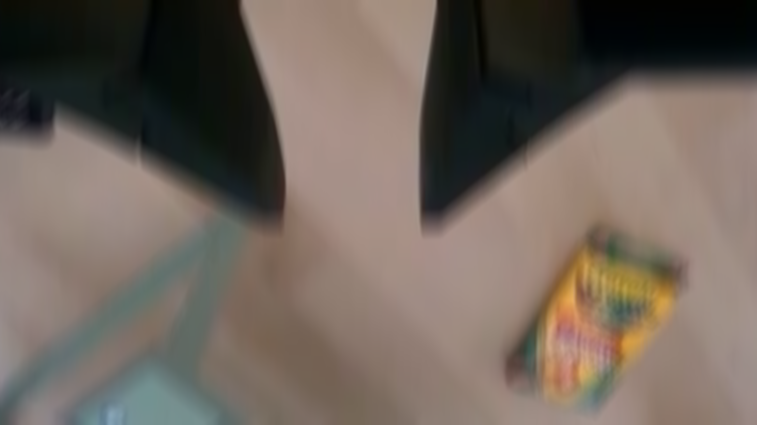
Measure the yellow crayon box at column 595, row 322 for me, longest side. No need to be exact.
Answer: 11 cm
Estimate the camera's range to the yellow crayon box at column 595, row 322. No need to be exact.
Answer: 36 cm
